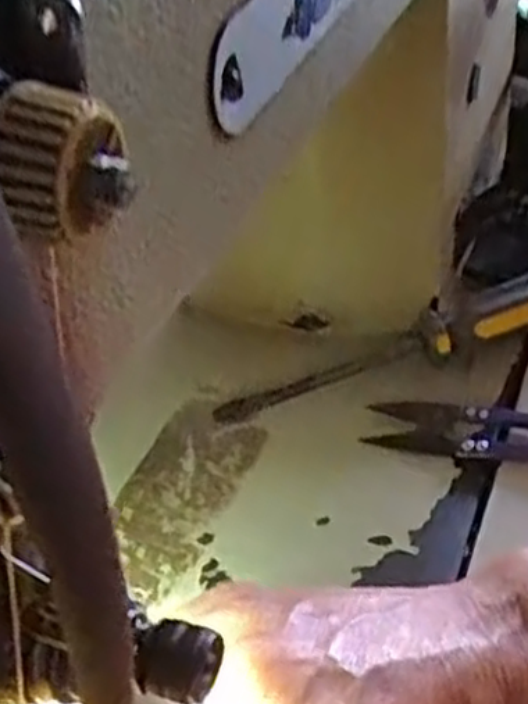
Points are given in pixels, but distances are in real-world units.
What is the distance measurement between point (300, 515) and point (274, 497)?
0.040 ft

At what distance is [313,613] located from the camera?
233 mm

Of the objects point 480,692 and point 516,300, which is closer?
point 480,692

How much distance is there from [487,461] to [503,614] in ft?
0.366

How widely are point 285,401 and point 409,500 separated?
2.54 inches

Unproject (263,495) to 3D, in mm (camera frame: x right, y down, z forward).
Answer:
(0, 50, 345)

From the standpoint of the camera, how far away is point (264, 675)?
20.9cm

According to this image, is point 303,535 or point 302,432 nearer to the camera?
point 303,535

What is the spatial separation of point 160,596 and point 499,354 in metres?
0.165

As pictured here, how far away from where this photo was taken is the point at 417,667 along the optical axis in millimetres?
222

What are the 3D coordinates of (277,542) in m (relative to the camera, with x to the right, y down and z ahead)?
(0.004, 0.063, 0.328)

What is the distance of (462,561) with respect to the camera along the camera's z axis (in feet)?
1.042

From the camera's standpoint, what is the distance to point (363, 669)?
218 millimetres

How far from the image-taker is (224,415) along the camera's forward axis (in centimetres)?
37.0

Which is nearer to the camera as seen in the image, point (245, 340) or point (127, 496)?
point (127, 496)

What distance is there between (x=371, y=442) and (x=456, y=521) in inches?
1.94

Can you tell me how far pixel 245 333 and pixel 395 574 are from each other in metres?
0.142

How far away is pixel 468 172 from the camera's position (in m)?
0.405

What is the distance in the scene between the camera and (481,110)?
1.297 feet

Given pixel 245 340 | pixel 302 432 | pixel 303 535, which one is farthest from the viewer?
pixel 245 340

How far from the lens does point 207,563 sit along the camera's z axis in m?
0.324

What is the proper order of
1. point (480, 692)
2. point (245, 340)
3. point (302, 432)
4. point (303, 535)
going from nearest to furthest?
point (480, 692), point (303, 535), point (302, 432), point (245, 340)

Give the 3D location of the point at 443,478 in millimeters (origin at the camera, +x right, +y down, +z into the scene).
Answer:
(64, 45, 346)
